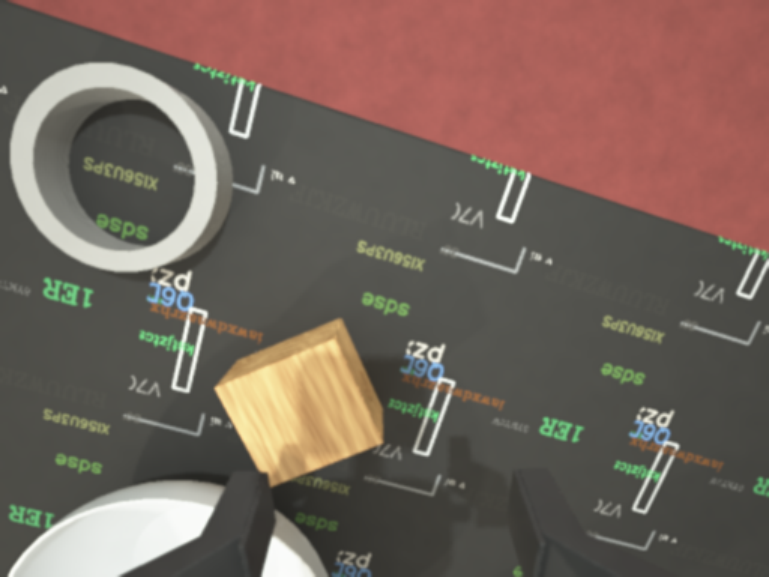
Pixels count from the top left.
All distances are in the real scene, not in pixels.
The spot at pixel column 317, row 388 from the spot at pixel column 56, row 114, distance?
181 millimetres.

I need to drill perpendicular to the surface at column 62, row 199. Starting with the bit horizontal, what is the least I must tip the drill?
0°.

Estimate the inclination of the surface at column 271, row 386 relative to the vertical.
90°.

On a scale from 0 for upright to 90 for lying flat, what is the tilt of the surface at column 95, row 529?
50°.

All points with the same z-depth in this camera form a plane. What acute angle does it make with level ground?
12°.

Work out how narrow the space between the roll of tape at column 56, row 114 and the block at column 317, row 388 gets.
66 millimetres.

